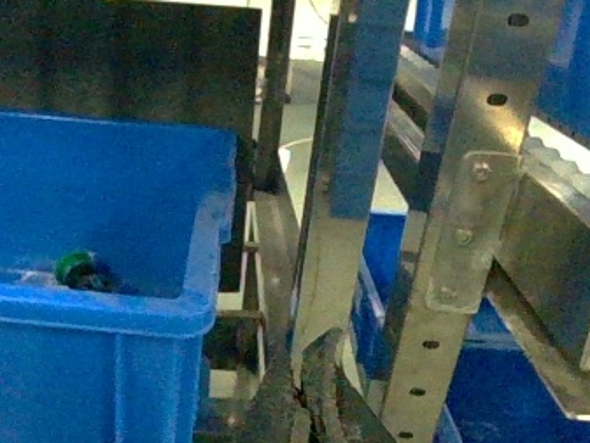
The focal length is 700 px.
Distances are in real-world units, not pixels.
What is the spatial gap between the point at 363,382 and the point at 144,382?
484mm

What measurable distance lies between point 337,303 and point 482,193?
12.1 cm

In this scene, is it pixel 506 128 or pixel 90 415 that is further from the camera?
pixel 506 128

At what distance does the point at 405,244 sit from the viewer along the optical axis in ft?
1.721

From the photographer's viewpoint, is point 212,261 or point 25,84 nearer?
point 212,261

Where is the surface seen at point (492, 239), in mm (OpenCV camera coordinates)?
(134, 11, 494)

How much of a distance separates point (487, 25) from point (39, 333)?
30.6 centimetres

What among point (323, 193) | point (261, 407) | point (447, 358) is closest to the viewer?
point (261, 407)

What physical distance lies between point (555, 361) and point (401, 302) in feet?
0.436

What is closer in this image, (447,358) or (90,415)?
(90,415)

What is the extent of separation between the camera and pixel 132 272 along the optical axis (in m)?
0.696

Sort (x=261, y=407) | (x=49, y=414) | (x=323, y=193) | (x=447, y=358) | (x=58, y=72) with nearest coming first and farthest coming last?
(x=261, y=407) < (x=49, y=414) < (x=323, y=193) < (x=447, y=358) < (x=58, y=72)

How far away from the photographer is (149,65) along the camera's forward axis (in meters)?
0.645

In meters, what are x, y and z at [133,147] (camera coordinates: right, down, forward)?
(-0.150, -0.069, 0.646)

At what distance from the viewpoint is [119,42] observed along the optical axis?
2.088 feet

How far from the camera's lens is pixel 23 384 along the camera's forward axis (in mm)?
367

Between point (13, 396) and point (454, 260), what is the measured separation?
30.1cm

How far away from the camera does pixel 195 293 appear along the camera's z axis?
1.206ft

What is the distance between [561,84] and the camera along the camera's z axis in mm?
703

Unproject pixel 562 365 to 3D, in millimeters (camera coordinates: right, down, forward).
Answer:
(156, 84, 429)

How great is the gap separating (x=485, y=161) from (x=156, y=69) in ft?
1.069

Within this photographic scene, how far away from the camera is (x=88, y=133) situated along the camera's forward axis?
0.639 meters

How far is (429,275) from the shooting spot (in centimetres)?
51.3
